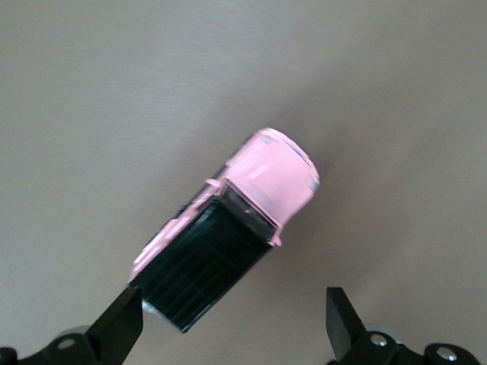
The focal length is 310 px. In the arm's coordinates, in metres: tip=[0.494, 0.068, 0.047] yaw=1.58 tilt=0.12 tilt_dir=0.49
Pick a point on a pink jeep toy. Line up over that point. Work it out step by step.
Pink jeep toy: pixel (228, 239)
Going straight down, the gripper lands at: (234, 284)
Offset right in the image ≈ -0.002 m
Offset up in the image ≈ 0.026 m
Image right, in the arm's axes = (cos(yaw), sin(yaw)) = (cos(1.58), sin(1.58)) = (-0.009, 1.000)
Image up, in the arm's axes = (-sin(yaw), cos(yaw)) = (-1.000, -0.009)
Move = offset right × image right + offset up × image up = -0.002 × (-0.009, 1.000) + 0.026 × (-1.000, -0.009) = (-0.026, -0.002) m
Goal = tip + move = (0.494, 0.068) + (-0.026, -0.002) = (0.468, 0.066) m
Distance to move = √((-0.026)² + (-0.002)²) = 0.026 m
Already lined up (within 0.02 m)? 0.026 ≥ 0.02, so no
